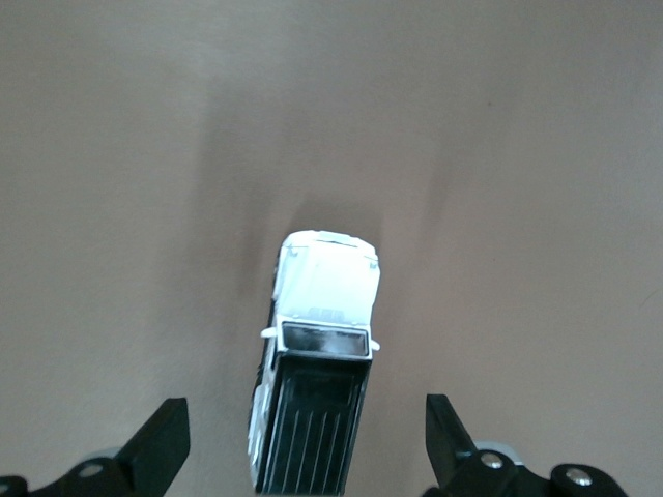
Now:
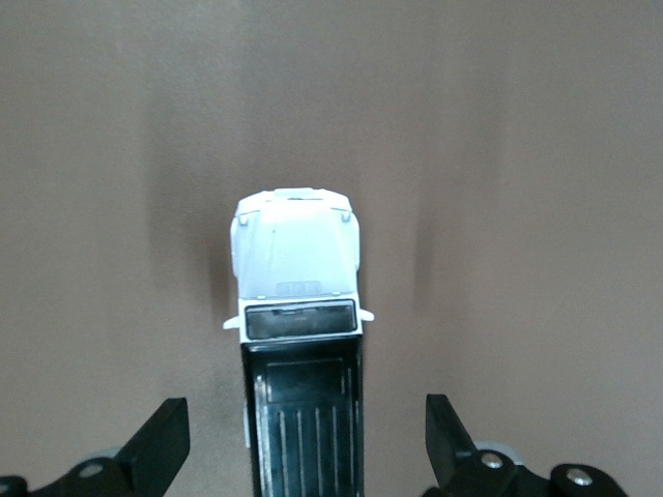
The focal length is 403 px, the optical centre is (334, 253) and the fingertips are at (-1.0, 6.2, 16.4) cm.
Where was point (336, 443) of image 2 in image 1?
[333, 443]
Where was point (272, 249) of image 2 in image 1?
[313, 279]
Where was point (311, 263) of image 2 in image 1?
[339, 296]
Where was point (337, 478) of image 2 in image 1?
[328, 472]
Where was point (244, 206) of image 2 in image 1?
[296, 240]
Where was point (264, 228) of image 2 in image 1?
[310, 261]
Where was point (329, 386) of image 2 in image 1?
[339, 396]
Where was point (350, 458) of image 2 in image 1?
[342, 457]
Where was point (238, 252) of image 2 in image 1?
[284, 275]
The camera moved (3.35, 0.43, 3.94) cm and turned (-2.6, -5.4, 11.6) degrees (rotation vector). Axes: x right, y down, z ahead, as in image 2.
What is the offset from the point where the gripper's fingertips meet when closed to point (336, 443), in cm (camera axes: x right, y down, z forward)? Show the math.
In image 1: (333, 443)
Lens distortion: small
Corrected for the turn = (333, 443) rotated by (2.6, 5.4, -11.6) degrees = (407, 415)
Shift in x = 407 - 336 = 71 px
Pixels from centre = 407 - 334 = 73 px
Depth = (focal length * move right - pixels from centre * move ahead) / shift = (403 * 3.35 - 73 * 3.94) / 71 = (1350.05 - 287.62) / 71 = 1062.43 / 71 = 15.0 cm
Right of the camera = (x - centre x) * depth / focal length = (336 - 334) * 15.0 / 403 = 0.1 cm
Down from the camera = (y - centre y) * depth / focal length = (443 - 253) * 15.0 / 403 = 7.1 cm
Offset = (right, down, depth) - fingertips = (0.1, 7.1, 15.0) - (-1.0, 6.2, 16.4) = (1.1, 0.9, -1.4) cm
Between the fingers? yes
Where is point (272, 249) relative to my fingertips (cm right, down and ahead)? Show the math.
In image 1: (313, 279)
Lens distortion: small
Corrected for the turn = (313, 279) rotated by (2.6, 5.4, -11.6) degrees = (355, 261)
Shift in x = 355 - 272 = 83 px
Pixels from centre = 355 - 334 = 21 px
Depth = (focal length * move right - pixels from centre * move ahead) / shift = (403 * 3.35 - 21 * 3.94) / 83 = (1350.05 - 82.74) / 83 = 1267.31 / 83 = 15.3 cm
Right of the camera = (x - centre x) * depth / focal length = (272 - 334) * 15.3 / 403 = -2.4 cm
Down from the camera = (y - centre y) * depth / focal length = (249 - 253) * 15.3 / 403 = -0.2 cm
Offset = (right, down, depth) - fingertips = (-2.4, -0.2, 15.3) - (-1.0, 6.2, 16.4) = (-1.4, -6.4, -1.1) cm
Between the fingers? no
